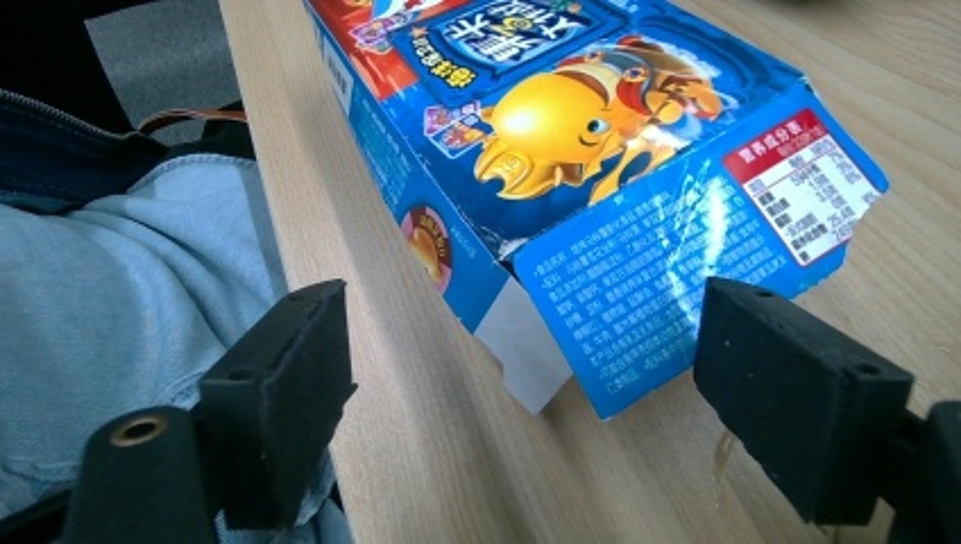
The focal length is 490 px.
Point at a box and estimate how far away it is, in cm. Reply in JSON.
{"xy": [613, 159], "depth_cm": 12.0}
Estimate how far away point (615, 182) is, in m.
0.12
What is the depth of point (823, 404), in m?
0.07
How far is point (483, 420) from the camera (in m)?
0.14
